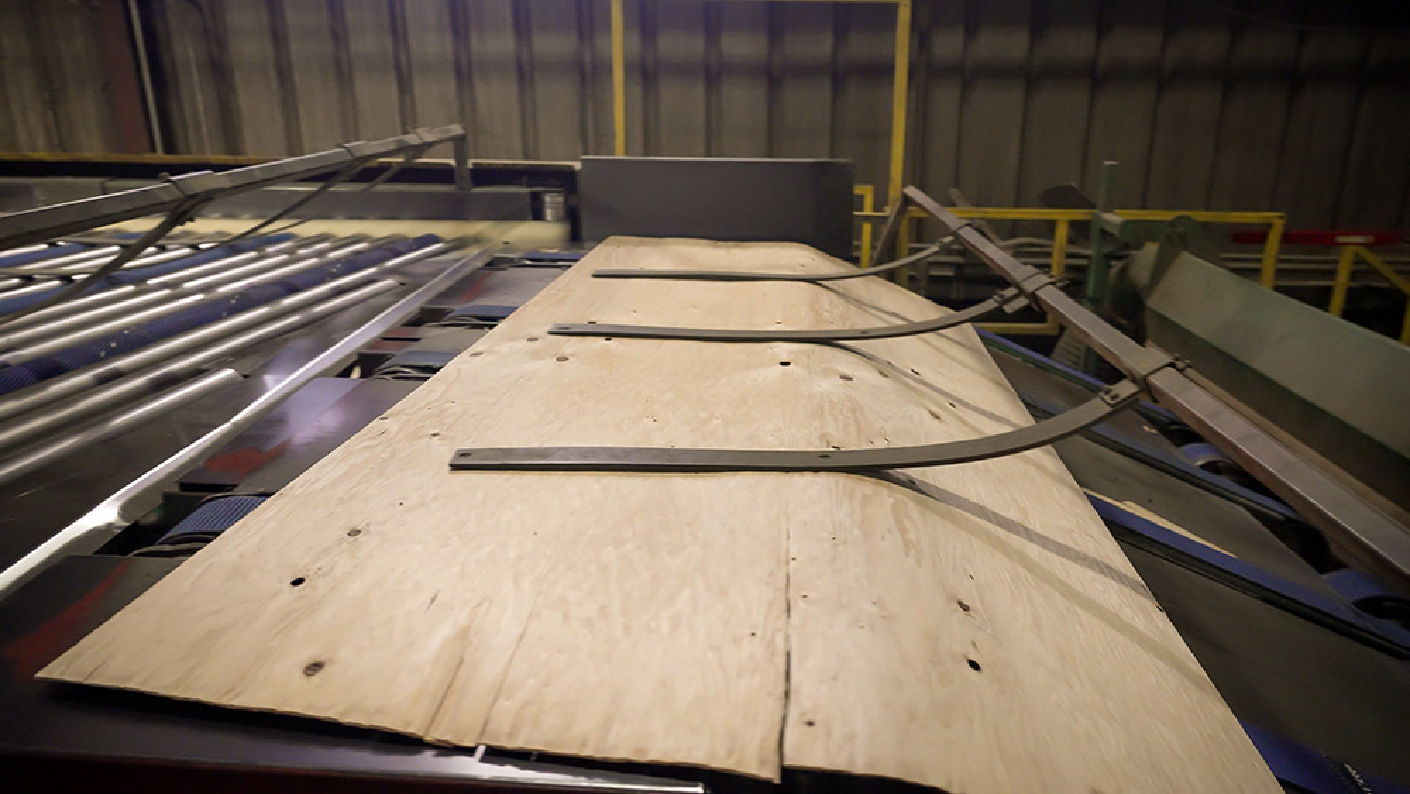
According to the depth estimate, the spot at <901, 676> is 102.1 centimeters from the camera.
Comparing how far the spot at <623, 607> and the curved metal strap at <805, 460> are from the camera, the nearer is the spot at <623, 607>.
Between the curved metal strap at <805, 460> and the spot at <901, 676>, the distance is 34.2 centimeters.
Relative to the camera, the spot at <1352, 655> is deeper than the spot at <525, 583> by 47.8 centimeters.
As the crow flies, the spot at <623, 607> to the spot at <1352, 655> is 122.0 centimeters.
